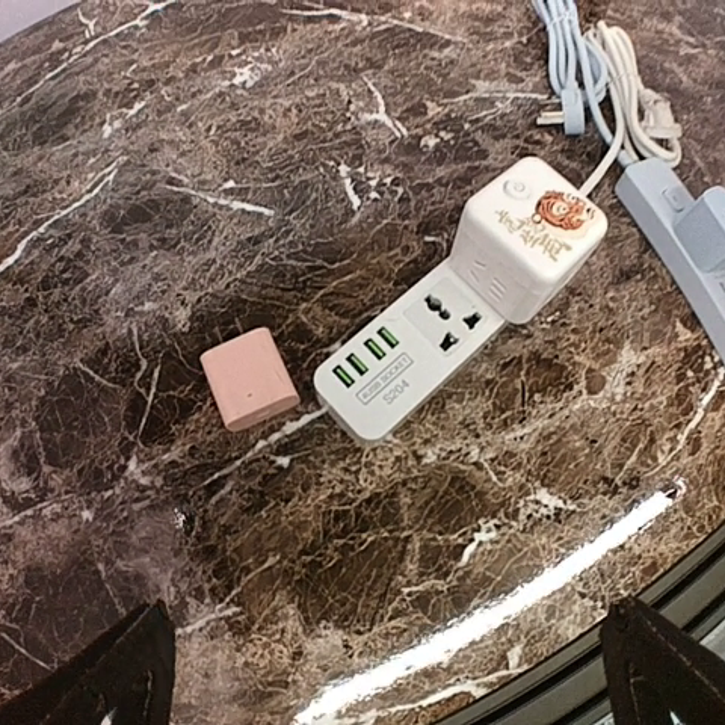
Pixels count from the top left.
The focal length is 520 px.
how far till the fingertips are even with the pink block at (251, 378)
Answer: 0.177 m
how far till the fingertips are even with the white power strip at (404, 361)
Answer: 0.183 m
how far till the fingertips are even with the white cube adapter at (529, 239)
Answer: 0.166 m
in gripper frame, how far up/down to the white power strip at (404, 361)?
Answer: 0.021 m down
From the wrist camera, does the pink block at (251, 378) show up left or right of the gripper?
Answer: Left
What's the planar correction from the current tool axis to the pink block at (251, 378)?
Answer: 0.072 m to the left, then 0.027 m down
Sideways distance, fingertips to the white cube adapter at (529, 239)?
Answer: 0.063 m to the right
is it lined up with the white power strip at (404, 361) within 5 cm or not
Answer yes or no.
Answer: Yes
